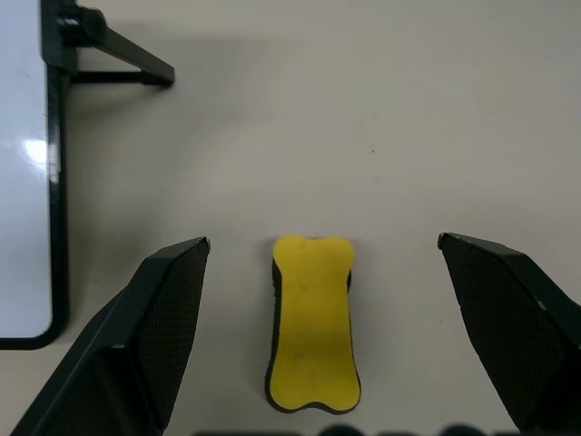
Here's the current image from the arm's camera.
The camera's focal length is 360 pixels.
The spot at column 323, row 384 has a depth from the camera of 0.130 m.
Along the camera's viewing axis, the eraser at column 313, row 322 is 0.139 m out.
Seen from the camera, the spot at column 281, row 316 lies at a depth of 0.138 m.
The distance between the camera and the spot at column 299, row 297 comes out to 0.142 m.
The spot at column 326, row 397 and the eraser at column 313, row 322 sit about 0.027 m from each other.
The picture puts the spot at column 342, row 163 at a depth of 0.182 m.
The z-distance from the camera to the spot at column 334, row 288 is 0.144 m.
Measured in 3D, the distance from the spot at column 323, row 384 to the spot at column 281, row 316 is 0.029 m.
